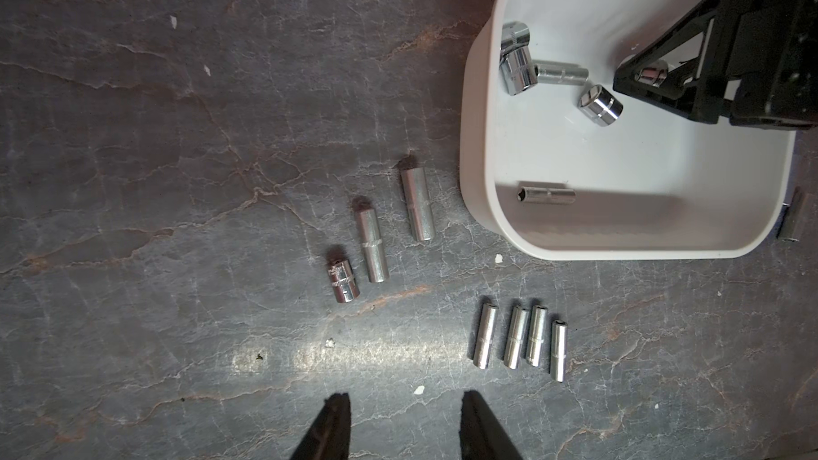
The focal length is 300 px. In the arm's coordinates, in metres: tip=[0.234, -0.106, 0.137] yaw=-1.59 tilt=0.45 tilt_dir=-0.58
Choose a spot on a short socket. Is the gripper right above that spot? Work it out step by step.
Short socket: pixel (651, 76)
Where the gripper would land: (360, 294)
Gap right in the picture ≈ 0.201 m
Gap up in the picture ≈ 0.143 m
Picture right, in the arm's axes = (cos(yaw), sin(yaw)) = (cos(-1.59), sin(-1.59)) = (-0.019, -1.000)
Picture up, in the arm's axes = (-sin(yaw), cos(yaw)) = (1.000, -0.019)
Move = gap right × picture right + gap up × picture up = 0.201 × (-0.019, -1.000) + 0.143 × (1.000, -0.019) = (0.139, -0.204) m
Goal = tip + move = (0.234, -0.106) + (0.139, -0.204) = (0.373, -0.310) m
Distance to move = √(0.139² + (-0.204)²) = 0.247 m
Lined up (within 0.02 m)? 0.247 ≥ 0.02, so no
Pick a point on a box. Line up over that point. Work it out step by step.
Box: pixel (582, 250)
Where the gripper would land: (360, 294)
Gap right in the picture ≈ 0.125 m
Gap up in the picture ≈ 0.033 m
Picture right, in the arm's axes = (cos(yaw), sin(yaw)) = (cos(-1.59), sin(-1.59)) = (-0.019, -1.000)
Picture up, in the arm's axes = (-sin(yaw), cos(yaw)) = (1.000, -0.019)
Move = gap right × picture right + gap up × picture up = 0.125 × (-0.019, -1.000) + 0.033 × (1.000, -0.019) = (0.031, -0.126) m
Goal = tip + move = (0.234, -0.106) + (0.031, -0.126) = (0.265, -0.232) m
Distance to move = √(0.031² + (-0.126)²) = 0.130 m
Already lined up (within 0.02 m)? 0.130 ≥ 0.02, so no
